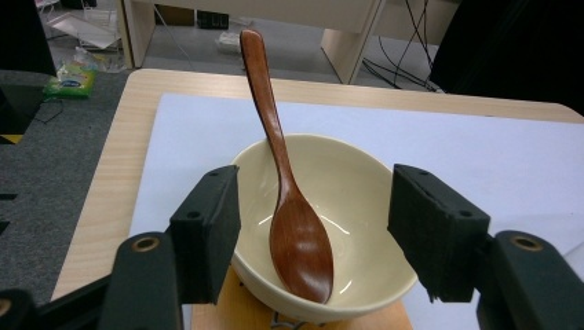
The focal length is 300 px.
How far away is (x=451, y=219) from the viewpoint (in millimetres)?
71

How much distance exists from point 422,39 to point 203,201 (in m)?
1.908

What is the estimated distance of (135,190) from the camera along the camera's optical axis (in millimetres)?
255

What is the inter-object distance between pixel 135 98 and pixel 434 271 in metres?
0.359

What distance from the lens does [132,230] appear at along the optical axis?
20.9 centimetres

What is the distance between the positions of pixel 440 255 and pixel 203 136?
0.828ft

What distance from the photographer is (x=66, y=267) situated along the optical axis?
20.1 cm

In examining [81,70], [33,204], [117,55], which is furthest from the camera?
[117,55]

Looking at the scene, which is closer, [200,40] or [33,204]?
[33,204]

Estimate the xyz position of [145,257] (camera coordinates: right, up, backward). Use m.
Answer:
(-0.030, -0.019, -0.061)

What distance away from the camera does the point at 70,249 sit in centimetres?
21.0

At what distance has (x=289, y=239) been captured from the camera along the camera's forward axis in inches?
7.18

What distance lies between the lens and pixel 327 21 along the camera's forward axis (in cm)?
156.0

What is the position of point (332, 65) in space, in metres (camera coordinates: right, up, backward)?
(0.284, 0.686, -2.036)

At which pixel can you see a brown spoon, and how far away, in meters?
[294, 234], 0.184 meters

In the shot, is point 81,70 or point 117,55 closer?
point 81,70

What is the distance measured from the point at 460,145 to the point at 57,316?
411 mm

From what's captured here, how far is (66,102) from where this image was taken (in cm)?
124.1
